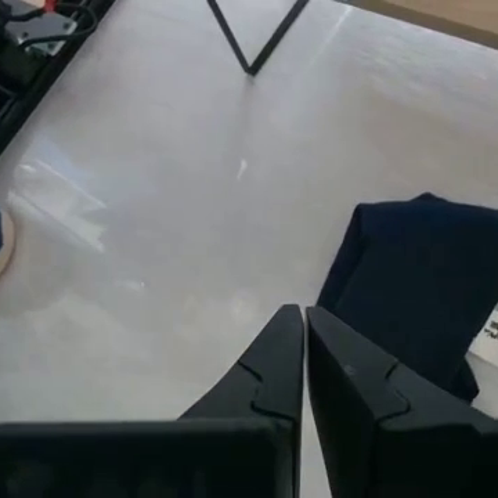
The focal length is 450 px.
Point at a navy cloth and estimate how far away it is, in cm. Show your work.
Position in the image: (433, 255)
Edge pixels: (350, 222), (494, 307)
Size in pixels = √((494 − 350)² + (307 − 222)²) = 167 px
Real size ≈ 11.3 cm
Depth = focal length × real size ÷ size in pixels = 450 × 11.3 ÷ 167 = 30.4 cm
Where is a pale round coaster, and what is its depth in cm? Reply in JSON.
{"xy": [0, 262], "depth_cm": 47.4}
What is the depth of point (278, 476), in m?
0.04
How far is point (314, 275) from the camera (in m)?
0.38
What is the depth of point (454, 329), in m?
0.30
